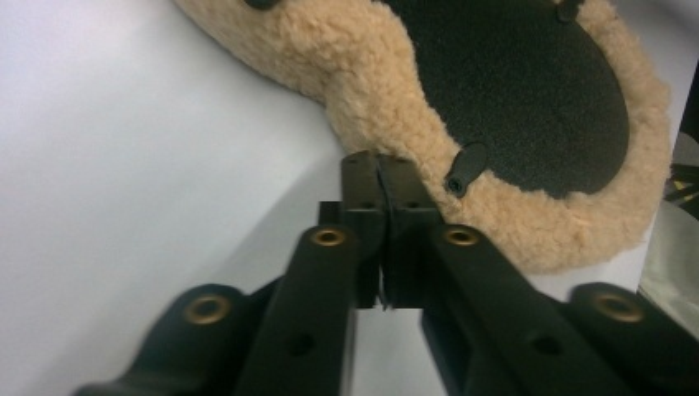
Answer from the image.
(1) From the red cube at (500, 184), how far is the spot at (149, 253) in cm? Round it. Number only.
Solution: No red cube in view
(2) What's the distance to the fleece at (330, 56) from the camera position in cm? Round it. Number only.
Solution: 10
